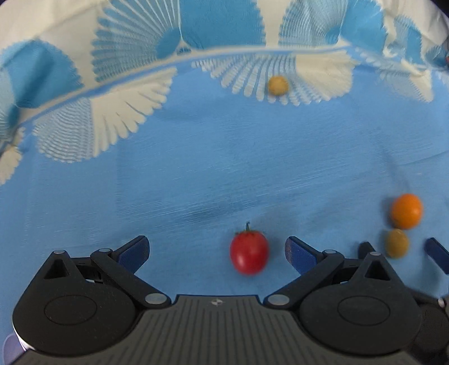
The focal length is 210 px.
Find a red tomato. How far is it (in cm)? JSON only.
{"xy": [250, 247], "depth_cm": 13.7}
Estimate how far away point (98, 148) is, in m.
0.212
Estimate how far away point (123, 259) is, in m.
0.099
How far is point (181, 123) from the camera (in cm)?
21.4
